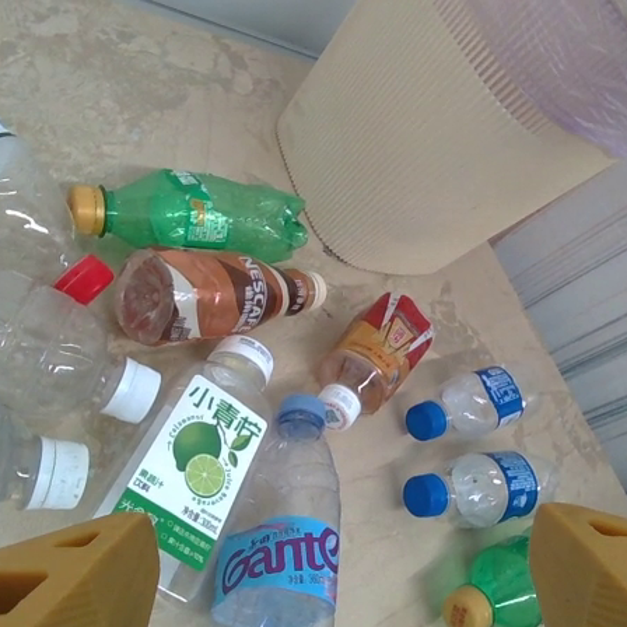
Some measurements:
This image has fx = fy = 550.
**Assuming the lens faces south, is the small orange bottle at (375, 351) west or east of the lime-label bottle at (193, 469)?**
West.

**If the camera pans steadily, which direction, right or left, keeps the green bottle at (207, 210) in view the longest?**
Left.

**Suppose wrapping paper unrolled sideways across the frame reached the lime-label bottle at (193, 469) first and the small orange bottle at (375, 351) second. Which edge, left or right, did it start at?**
Left.

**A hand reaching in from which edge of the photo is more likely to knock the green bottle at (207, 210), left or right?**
Left.

